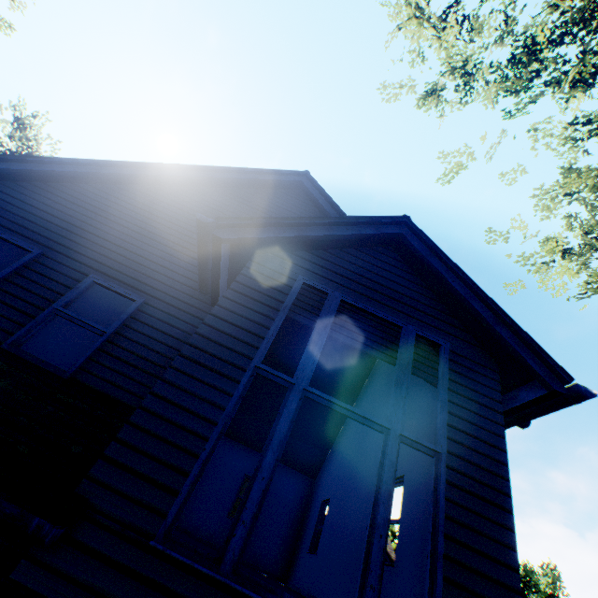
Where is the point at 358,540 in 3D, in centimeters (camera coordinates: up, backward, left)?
(-569, -704, -140)

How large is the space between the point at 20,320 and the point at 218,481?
34.6 ft

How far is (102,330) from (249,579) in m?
3.80

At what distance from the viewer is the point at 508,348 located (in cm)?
417

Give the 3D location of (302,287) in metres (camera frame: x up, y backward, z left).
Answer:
(0.24, -6.13, -0.07)

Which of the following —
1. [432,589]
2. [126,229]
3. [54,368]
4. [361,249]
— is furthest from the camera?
[126,229]

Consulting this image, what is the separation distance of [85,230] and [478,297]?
702cm

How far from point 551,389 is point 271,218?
14.4ft

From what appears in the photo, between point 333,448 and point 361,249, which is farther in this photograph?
point 333,448

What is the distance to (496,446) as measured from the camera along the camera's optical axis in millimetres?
3721

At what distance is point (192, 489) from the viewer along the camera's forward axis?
2.77 metres

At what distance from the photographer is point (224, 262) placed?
456 cm

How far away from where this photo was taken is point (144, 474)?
2.72 m

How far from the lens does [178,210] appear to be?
21.8ft

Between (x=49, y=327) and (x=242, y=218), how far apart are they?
783cm

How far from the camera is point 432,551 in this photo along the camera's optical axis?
2.92 m

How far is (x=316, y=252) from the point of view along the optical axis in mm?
5129

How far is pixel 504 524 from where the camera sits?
3182mm

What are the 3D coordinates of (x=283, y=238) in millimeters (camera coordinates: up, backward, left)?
(892, -4426, 228)

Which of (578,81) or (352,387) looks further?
(352,387)

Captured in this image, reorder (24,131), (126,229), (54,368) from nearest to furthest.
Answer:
(54,368) < (126,229) < (24,131)

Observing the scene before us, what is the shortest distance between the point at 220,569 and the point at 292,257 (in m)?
3.85
